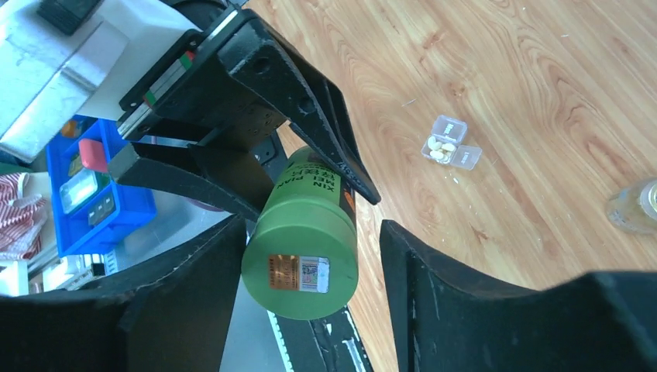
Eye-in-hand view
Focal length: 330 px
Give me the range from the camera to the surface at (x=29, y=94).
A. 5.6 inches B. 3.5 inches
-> B
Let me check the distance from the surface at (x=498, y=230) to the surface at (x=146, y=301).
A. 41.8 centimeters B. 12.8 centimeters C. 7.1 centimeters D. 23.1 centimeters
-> A
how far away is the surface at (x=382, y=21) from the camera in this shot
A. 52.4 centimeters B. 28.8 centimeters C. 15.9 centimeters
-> A
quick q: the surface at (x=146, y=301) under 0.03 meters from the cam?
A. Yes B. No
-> B
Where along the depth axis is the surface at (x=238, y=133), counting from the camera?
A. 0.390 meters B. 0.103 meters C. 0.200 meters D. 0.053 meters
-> C
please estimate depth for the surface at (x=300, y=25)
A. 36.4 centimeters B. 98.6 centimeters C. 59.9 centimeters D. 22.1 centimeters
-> C
